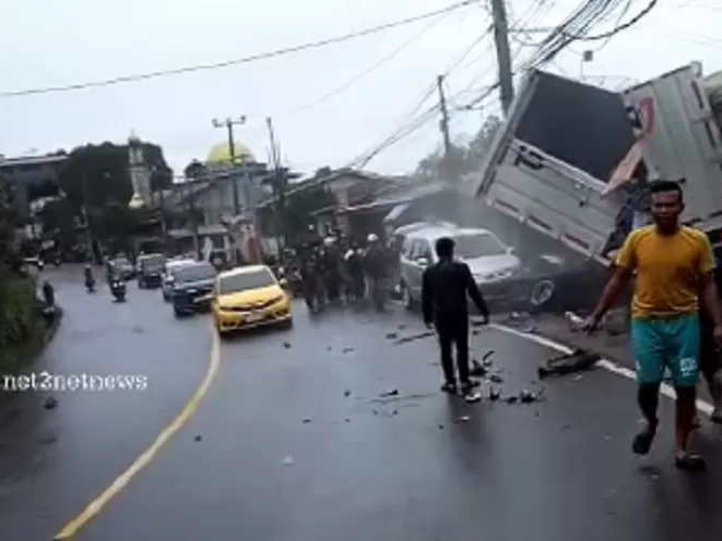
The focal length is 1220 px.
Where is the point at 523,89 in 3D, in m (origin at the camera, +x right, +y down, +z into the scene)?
(2.48, -2.77, 18.67)

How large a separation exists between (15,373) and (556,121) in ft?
36.9

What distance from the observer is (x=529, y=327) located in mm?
18999

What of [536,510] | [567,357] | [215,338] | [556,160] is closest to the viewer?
[536,510]

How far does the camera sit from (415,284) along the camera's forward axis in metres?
26.3

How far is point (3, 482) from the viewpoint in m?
10.5

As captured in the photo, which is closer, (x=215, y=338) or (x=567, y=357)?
(x=567, y=357)

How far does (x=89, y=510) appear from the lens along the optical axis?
8.54 metres

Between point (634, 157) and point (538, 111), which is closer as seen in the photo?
point (634, 157)

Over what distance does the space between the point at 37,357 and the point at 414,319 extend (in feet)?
28.9

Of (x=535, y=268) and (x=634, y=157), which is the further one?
(x=535, y=268)

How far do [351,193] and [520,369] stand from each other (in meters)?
59.8

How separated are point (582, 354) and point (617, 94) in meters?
6.38

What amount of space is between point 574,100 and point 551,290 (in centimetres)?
344

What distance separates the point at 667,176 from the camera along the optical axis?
14.8 m

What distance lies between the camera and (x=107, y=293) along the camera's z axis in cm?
5918

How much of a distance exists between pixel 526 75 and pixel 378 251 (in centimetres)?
1344

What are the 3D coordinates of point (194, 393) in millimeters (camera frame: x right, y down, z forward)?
(-2154, 1587, 15758)

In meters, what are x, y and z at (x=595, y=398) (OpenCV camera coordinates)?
(2.09, 1.14, 10.87)

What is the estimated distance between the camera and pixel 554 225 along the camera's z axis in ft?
61.3

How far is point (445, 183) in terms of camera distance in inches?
1719

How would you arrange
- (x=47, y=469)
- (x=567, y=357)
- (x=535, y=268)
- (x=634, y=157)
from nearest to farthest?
(x=47, y=469) → (x=567, y=357) → (x=634, y=157) → (x=535, y=268)

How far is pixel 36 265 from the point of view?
2036 inches
